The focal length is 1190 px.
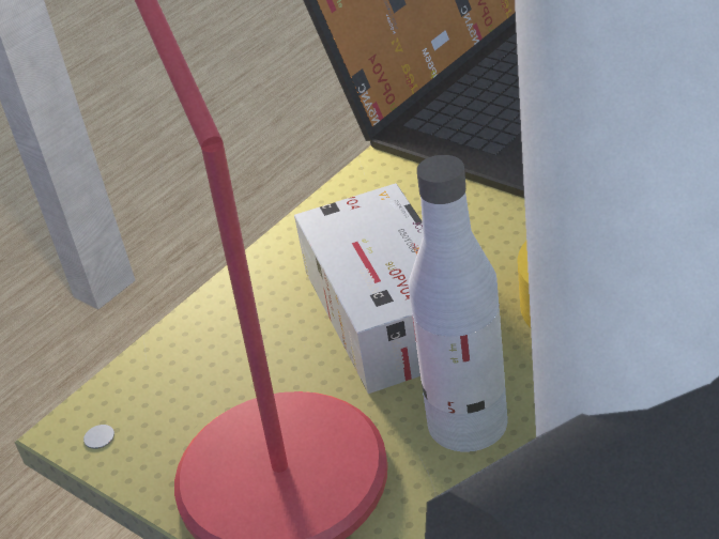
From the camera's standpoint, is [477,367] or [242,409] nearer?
[477,367]

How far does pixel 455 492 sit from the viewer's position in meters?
0.303

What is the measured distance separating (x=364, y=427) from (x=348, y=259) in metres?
0.148

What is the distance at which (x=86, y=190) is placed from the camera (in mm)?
2391

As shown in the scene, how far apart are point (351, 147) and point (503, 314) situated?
1945mm

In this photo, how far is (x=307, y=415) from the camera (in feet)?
2.927

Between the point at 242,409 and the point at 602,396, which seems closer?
the point at 602,396

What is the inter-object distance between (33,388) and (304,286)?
147.0cm

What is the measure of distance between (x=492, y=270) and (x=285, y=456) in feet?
0.654

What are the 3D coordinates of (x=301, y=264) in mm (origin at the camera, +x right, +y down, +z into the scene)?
(-52, -4, 1063)

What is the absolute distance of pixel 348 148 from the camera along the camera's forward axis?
113.60 inches

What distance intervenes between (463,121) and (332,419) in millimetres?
416

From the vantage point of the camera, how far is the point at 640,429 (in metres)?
0.300

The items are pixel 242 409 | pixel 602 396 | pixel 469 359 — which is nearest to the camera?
pixel 602 396

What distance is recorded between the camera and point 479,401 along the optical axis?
2.747ft

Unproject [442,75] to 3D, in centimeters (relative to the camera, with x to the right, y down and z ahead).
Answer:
(8.7, -20.5, 125.4)

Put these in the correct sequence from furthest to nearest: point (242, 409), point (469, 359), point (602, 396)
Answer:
point (242, 409) → point (469, 359) → point (602, 396)

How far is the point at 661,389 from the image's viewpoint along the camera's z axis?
31.0cm

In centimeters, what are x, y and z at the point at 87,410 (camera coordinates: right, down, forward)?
(-21.8, 11.3, 95.4)

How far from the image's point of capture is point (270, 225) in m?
2.683

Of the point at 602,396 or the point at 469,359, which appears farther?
the point at 469,359

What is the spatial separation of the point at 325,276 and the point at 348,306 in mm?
48

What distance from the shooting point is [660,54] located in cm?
36.0
